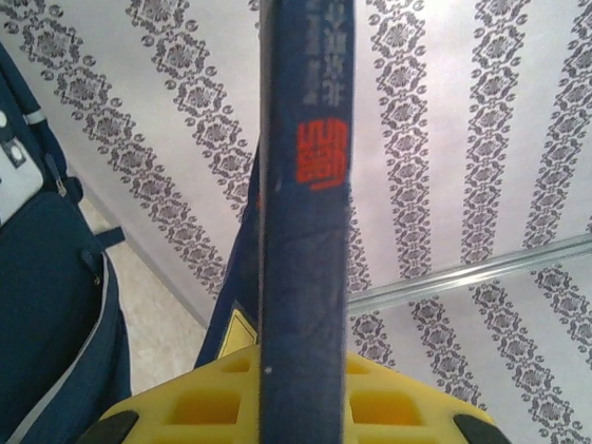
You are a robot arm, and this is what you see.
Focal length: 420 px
Distance of the spot at x=3, y=224 from the lens? No need to be exact.
Answer: 13 in
Distance of the spot at x=161, y=45 from the lens? No need to be exact.
Answer: 19 in
Distance of the spot at x=471, y=343 from the lens? No need to be exact.
Answer: 33 in
Distance of the spot at x=176, y=165 from the lens? No need to be exact.
Answer: 25 in
Distance of the spot at x=439, y=243 from the lens? No need to be exact.
Answer: 34 in
Distance of the spot at x=190, y=339 from the lens? No need to be exact.
Answer: 32 in
